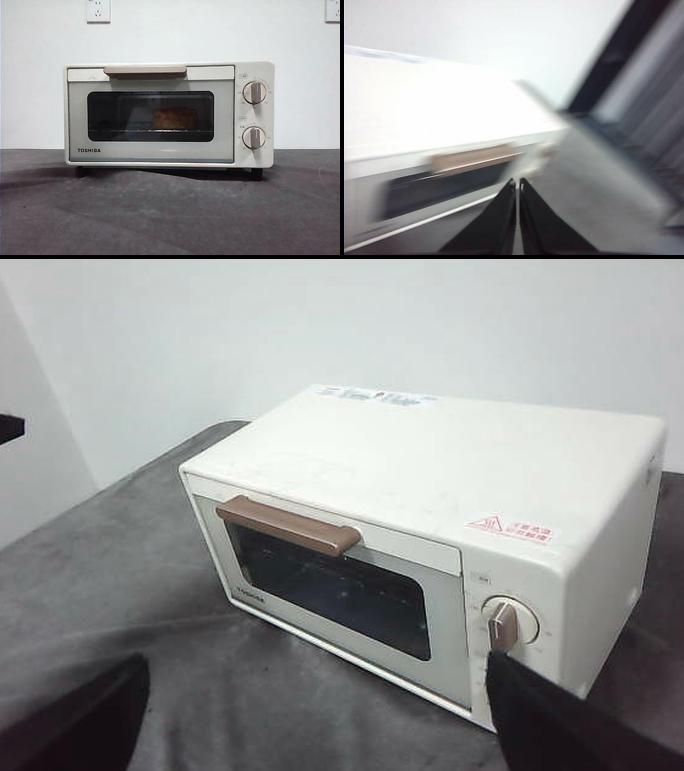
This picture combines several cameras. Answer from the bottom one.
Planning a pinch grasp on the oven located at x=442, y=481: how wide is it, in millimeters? 267
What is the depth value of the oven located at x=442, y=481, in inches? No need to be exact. 16
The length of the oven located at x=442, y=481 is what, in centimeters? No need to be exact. 39
